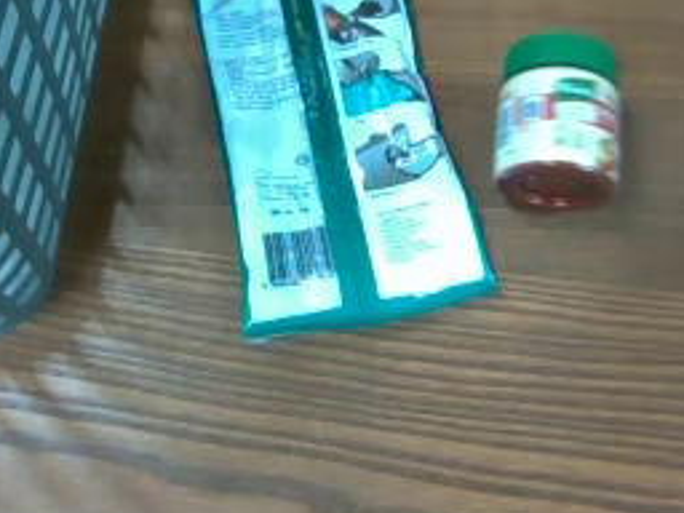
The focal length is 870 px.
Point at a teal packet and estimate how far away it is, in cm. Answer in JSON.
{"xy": [354, 212], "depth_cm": 48.4}
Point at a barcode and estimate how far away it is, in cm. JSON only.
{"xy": [295, 249], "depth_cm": 47.2}
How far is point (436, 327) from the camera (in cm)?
47.2
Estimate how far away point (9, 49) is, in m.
0.330
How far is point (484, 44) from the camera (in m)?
0.554
